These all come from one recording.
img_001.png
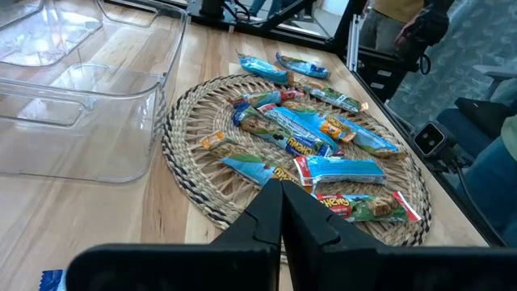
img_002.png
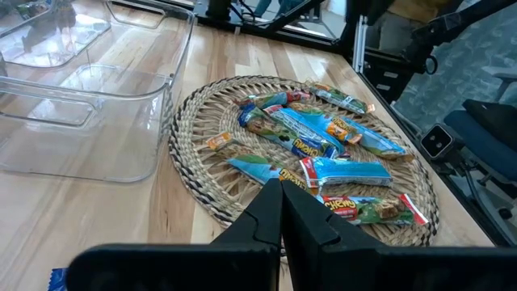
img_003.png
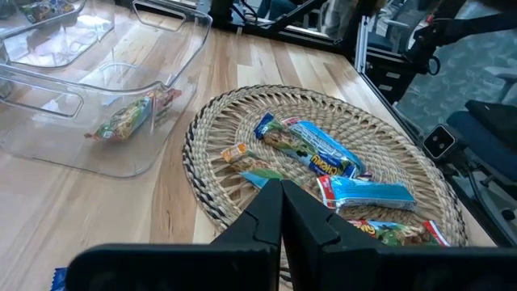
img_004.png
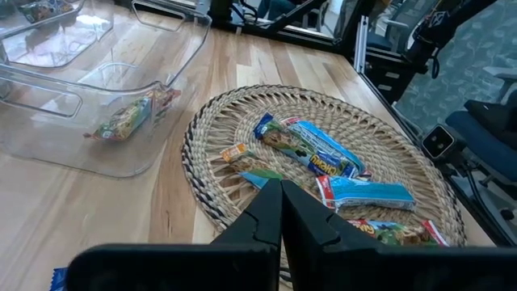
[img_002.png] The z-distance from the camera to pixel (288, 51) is 664 mm.
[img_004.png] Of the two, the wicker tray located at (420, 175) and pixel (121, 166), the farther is the wicker tray located at (420, 175).
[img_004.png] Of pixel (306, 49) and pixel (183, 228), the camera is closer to pixel (183, 228).
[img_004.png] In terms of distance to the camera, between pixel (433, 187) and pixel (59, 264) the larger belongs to pixel (433, 187).
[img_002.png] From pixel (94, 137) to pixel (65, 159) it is 37 mm.
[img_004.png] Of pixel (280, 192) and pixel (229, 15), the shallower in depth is pixel (280, 192).
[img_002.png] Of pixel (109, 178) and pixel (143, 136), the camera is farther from pixel (143, 136).
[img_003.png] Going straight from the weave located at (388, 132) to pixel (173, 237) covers 335 mm.
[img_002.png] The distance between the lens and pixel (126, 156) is 275 mm.
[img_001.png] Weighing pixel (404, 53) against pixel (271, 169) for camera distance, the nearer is pixel (271, 169).
